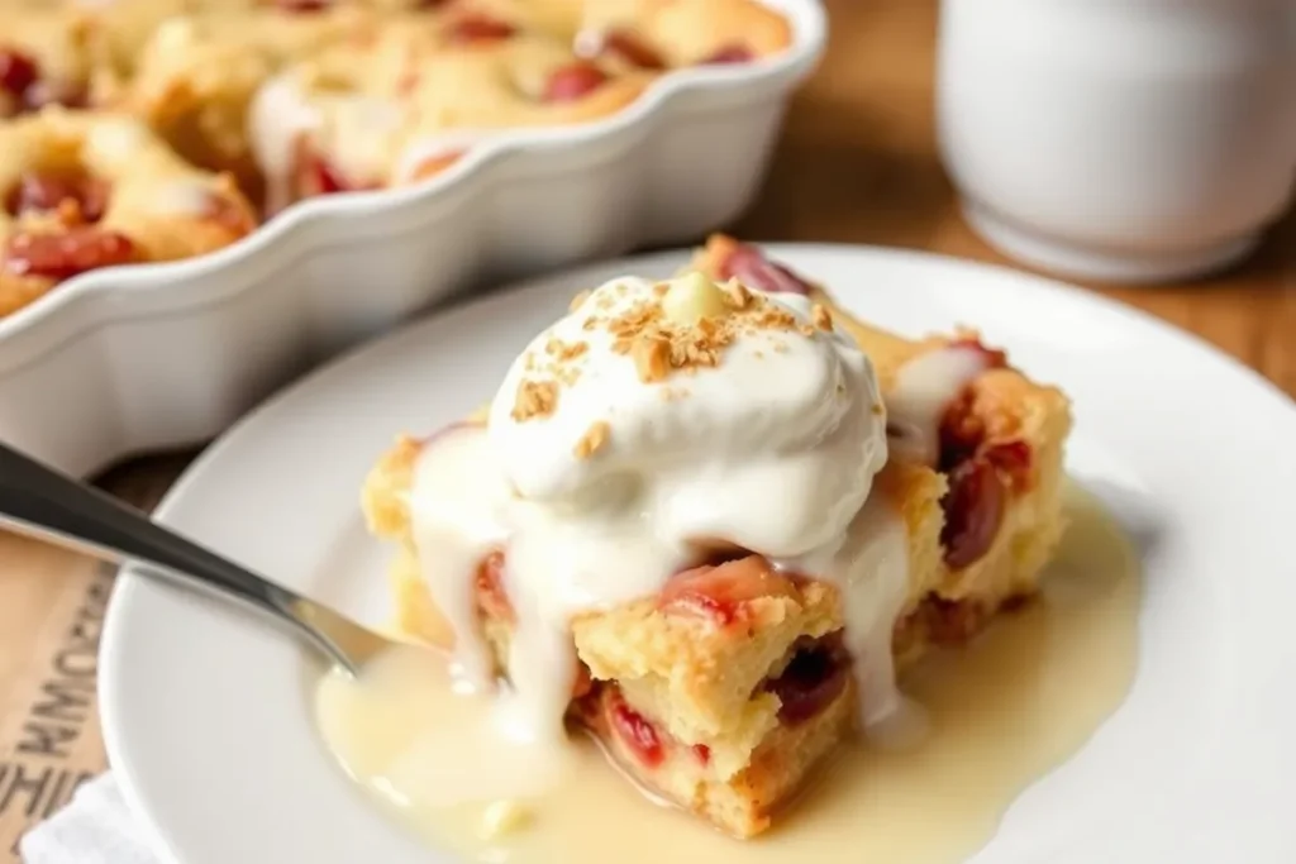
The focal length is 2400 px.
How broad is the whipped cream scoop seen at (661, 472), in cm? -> 6.3
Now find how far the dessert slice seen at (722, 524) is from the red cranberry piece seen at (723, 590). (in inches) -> 0.3
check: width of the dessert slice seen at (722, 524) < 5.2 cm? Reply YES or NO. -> NO.
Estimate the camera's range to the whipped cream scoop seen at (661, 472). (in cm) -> 31.3
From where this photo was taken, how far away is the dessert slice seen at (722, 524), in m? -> 0.308
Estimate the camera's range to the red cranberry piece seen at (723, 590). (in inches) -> 12.0
